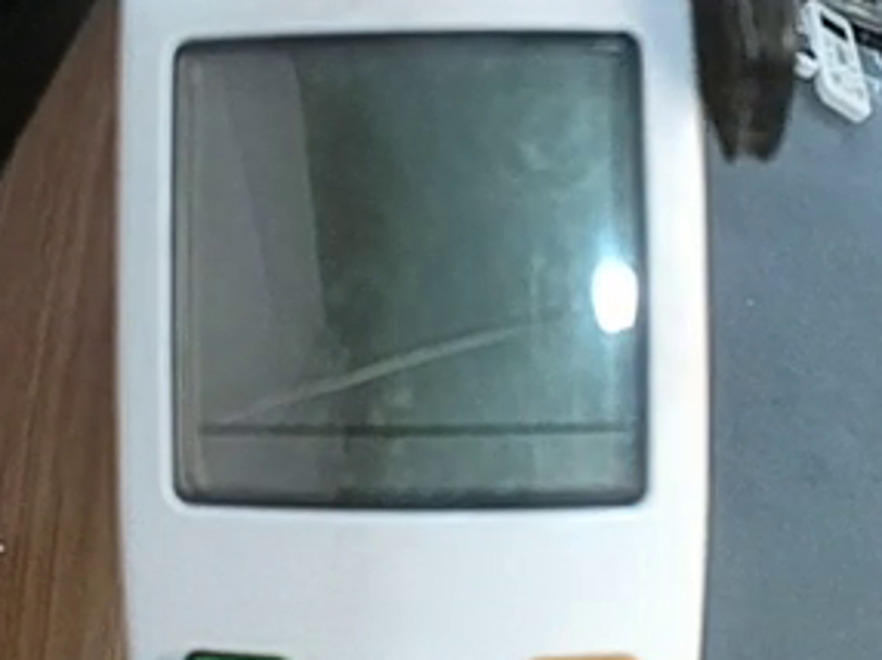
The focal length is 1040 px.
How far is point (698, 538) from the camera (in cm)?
7.3
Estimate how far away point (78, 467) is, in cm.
35.4
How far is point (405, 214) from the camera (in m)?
0.075
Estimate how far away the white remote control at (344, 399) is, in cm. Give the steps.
Actual span ≈ 4.3 cm
Edge pixels: (121, 399), (704, 399)
Span in the image = 704 − 121 = 583 px
Distance from the camera = focal length × actual span ÷ span in the image = 1040 × 4.3 ÷ 583 = 7.7 cm
